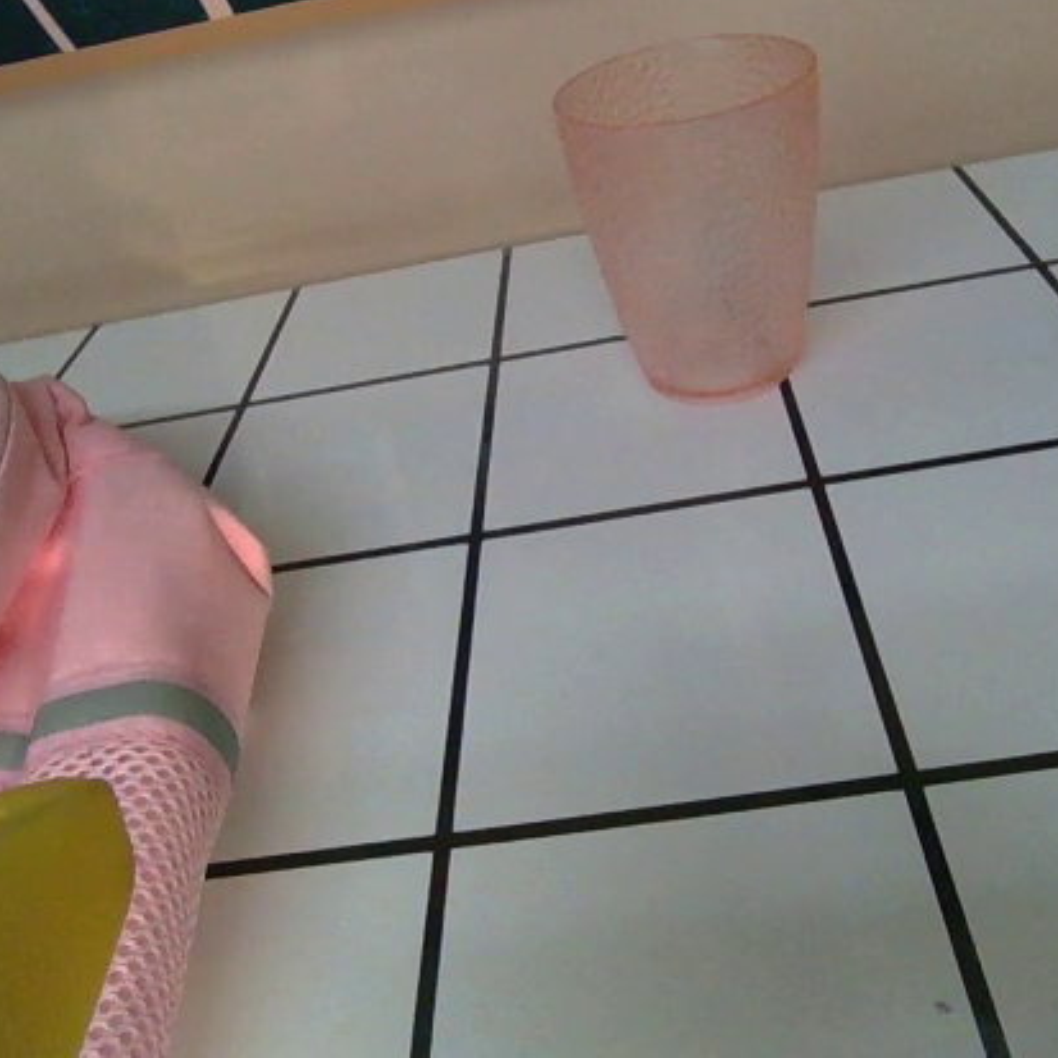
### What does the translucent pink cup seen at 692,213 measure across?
6.9 cm

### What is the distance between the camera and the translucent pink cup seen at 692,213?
28.3 cm

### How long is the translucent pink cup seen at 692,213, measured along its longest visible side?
11.3 cm

